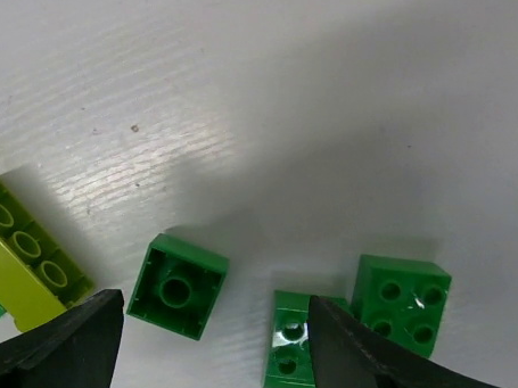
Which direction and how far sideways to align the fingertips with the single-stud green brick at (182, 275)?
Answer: left 1.2 centimetres
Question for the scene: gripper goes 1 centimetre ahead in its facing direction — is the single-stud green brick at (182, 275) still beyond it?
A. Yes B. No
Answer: A
